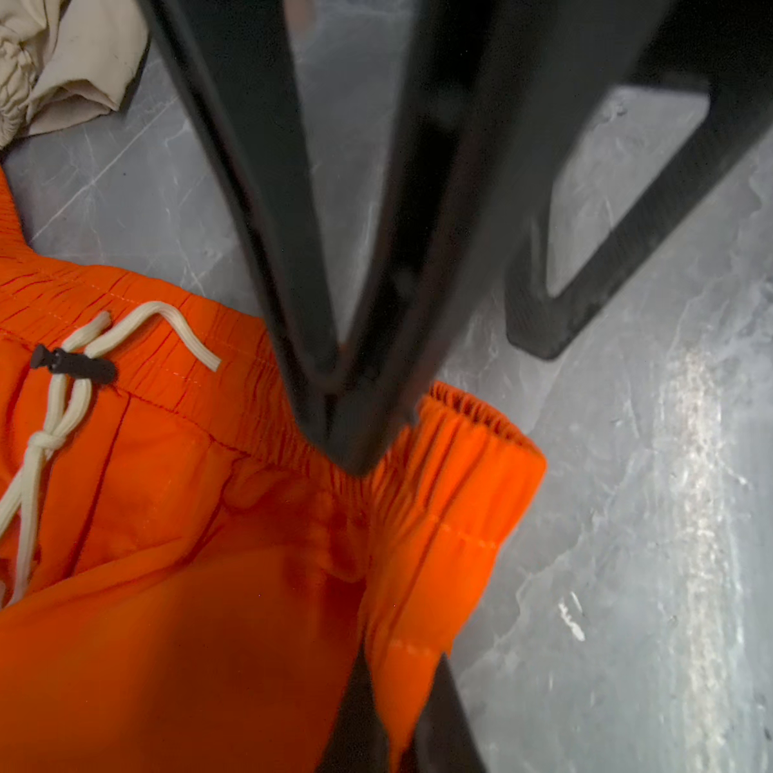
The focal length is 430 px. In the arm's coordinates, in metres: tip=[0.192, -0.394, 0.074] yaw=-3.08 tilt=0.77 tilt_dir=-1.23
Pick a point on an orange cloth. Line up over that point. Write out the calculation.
Orange cloth: pixel (225, 562)
Spot straight below the gripper: (445, 593)
Gap right in the picture ≈ -0.075 m
Gap up in the picture ≈ 0.010 m
Picture right, in the arm's axes = (cos(yaw), sin(yaw)) = (cos(-3.08), sin(-3.08)) = (-0.998, -0.062)
Picture up, in the arm's axes = (-sin(yaw), cos(yaw)) = (0.062, -0.998)
Move = gap right × picture right + gap up × picture up = -0.075 × (-0.998, -0.062) + 0.010 × (0.062, -0.998) = (0.075, -0.005) m
New position = tip + move = (0.192, -0.394) + (0.075, -0.005) = (0.267, -0.399) m
Length of the move = √(0.075² + (-0.005)²) = 0.075 m
Lined up before the move (within 0.02 m)? 0.075 ≥ 0.02, so no
